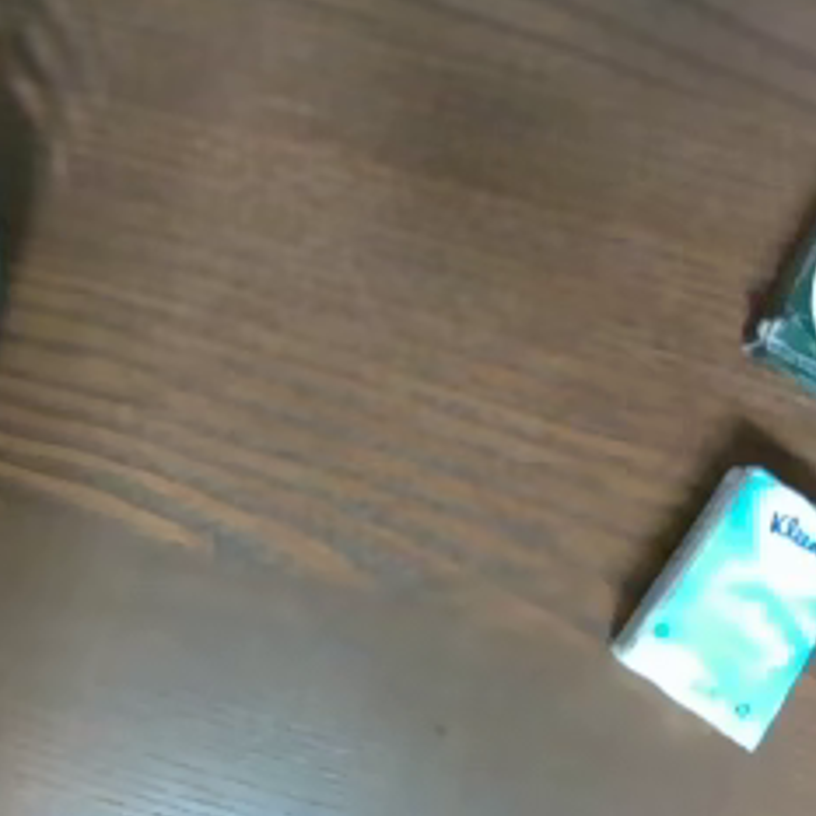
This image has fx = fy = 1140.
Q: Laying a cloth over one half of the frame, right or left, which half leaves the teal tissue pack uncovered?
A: left
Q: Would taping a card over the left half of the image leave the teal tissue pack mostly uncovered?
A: yes
